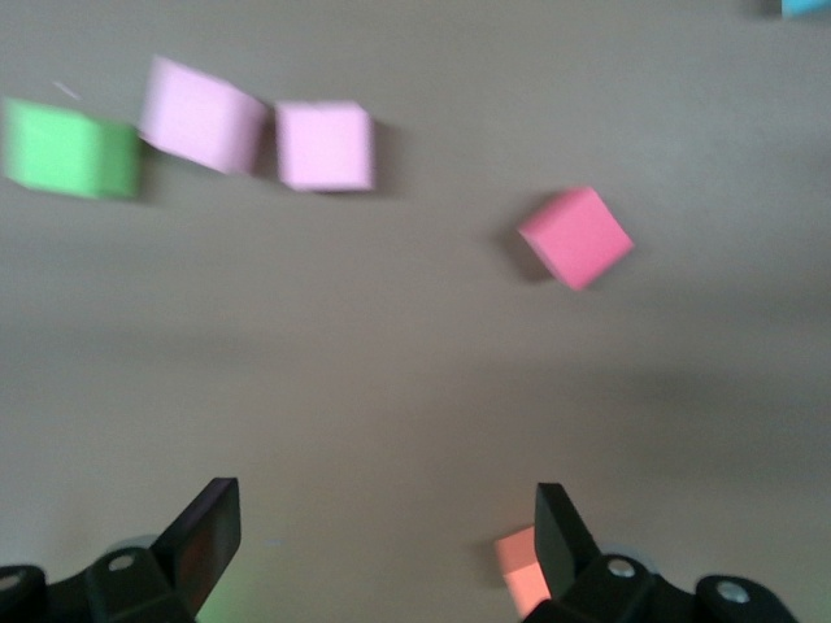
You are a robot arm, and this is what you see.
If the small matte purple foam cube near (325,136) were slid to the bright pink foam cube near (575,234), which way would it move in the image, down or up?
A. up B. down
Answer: B
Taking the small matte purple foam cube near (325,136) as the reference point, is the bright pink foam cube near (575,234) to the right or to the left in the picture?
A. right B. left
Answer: A
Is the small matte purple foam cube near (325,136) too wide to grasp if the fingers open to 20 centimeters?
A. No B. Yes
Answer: A
